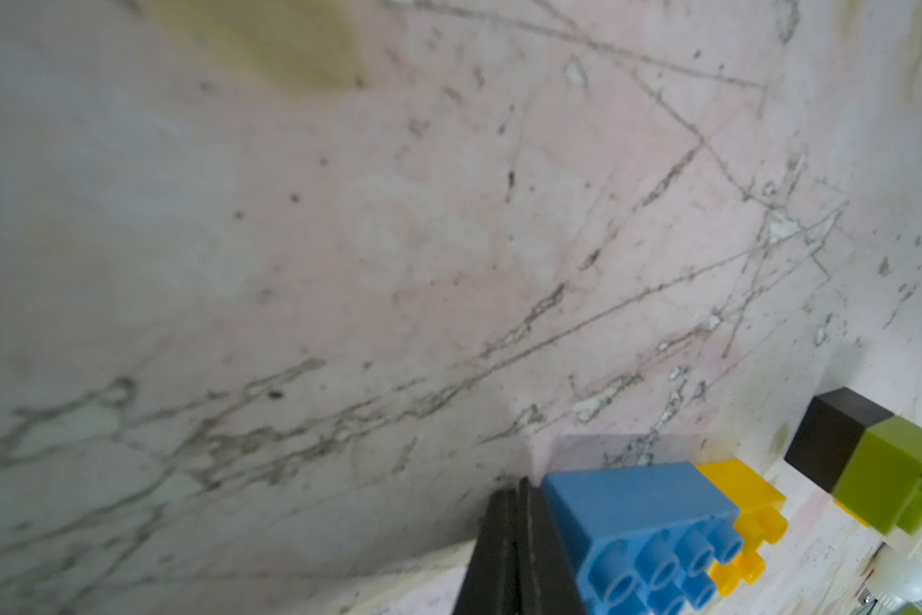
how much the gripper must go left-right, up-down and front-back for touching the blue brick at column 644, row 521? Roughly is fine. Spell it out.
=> right three centimetres / down zero centimetres / back zero centimetres
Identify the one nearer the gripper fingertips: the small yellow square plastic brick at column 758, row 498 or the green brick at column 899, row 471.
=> the small yellow square plastic brick
